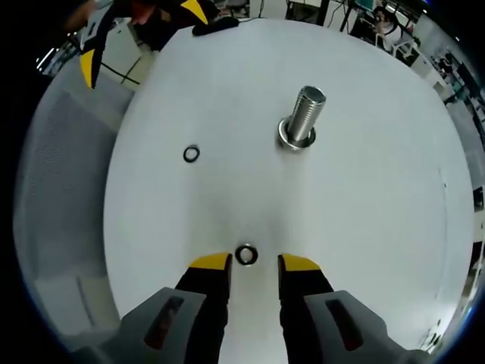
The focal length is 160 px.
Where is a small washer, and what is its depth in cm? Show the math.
Location: (192, 148)
Endpoints: (184, 160), (198, 147)
Span in pixels = √((198 - 184)² + (160 - 147)²) = 19 px
Actual span ≈ 1.9 cm
Distance = focal length × actual span / span in pixels = 160 × 1.9 / 19 = 16.0 cm
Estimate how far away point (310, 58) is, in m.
0.193
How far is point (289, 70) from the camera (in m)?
0.181
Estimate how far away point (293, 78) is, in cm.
17.7
